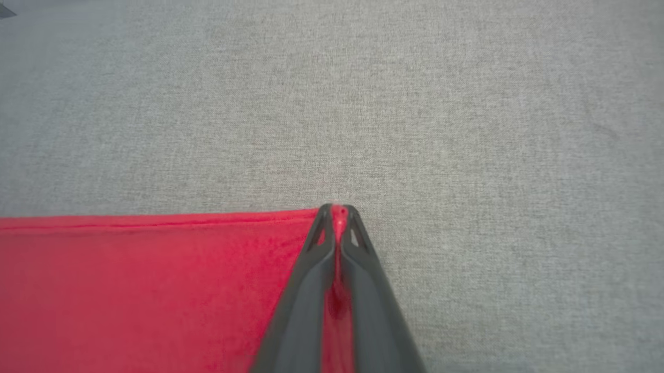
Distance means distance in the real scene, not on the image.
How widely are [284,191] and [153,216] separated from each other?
3.14 inches

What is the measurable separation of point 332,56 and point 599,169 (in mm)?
171

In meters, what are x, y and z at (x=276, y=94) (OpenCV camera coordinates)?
(-0.036, -0.059, 0.170)

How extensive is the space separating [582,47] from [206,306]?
0.908 feet

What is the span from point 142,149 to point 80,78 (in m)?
0.10

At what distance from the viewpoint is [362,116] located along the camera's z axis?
161 mm

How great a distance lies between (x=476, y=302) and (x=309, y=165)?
0.11m

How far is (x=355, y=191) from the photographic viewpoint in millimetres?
147

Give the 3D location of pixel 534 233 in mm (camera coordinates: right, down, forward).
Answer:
(104, 24, 135)

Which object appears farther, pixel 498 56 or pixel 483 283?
pixel 498 56

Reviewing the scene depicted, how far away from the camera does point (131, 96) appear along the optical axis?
0.18m

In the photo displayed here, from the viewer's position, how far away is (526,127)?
0.15m

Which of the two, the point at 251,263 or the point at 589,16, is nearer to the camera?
the point at 251,263

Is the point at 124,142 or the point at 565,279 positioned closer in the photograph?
the point at 565,279

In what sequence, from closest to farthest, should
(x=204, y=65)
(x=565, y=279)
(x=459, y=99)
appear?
(x=565, y=279) < (x=459, y=99) < (x=204, y=65)

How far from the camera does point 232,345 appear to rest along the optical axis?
0.13m

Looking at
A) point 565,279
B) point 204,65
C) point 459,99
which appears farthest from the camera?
point 204,65

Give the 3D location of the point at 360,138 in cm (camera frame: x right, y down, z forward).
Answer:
(1.7, -2.8, 15.6)

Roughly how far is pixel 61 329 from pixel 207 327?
9.2 cm

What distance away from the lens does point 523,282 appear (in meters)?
0.13

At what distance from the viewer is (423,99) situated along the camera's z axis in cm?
16.1

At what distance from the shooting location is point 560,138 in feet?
0.49

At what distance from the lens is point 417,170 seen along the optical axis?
14.8cm
